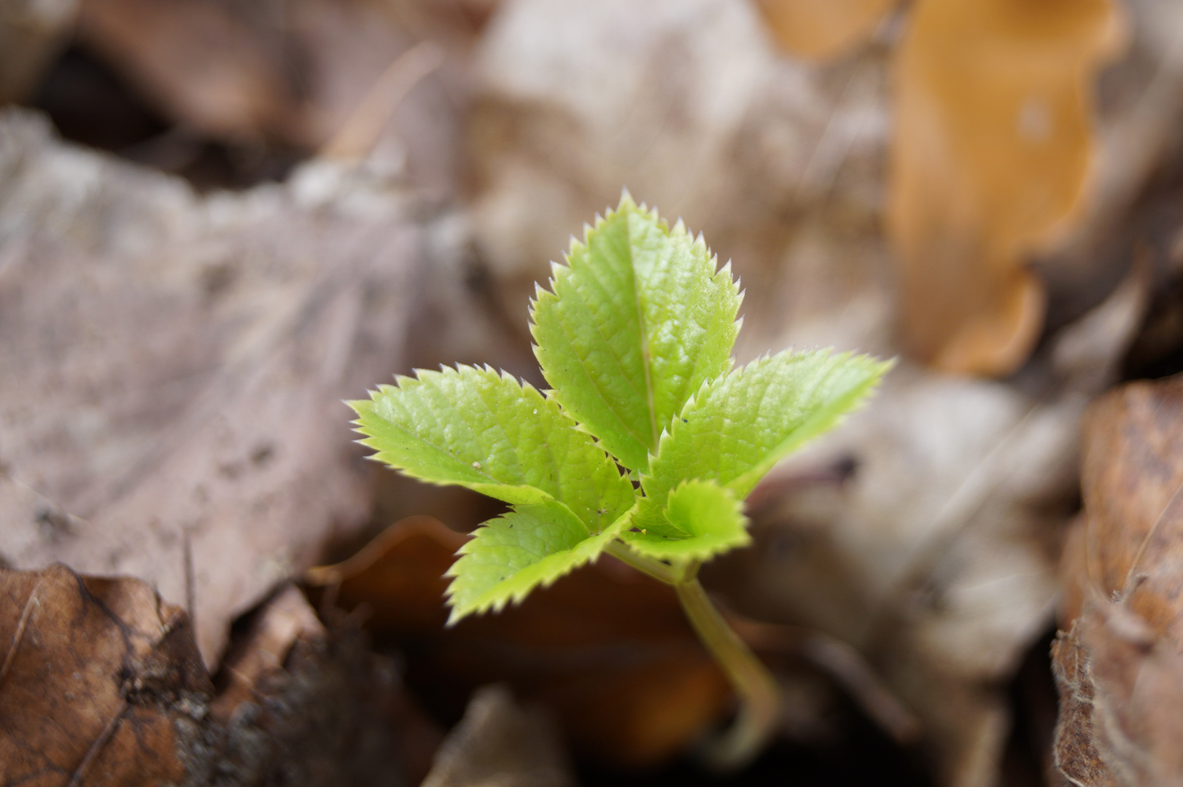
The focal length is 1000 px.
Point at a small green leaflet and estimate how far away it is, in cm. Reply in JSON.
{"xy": [491, 442], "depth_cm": 4.4}
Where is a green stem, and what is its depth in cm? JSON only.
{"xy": [726, 656], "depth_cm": 5.3}
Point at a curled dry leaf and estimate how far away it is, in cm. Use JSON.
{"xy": [541, 644], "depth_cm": 6.3}
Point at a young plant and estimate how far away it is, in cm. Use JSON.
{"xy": [619, 433], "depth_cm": 4.6}
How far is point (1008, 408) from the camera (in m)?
0.068
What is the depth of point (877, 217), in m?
0.074
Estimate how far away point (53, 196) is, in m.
0.074
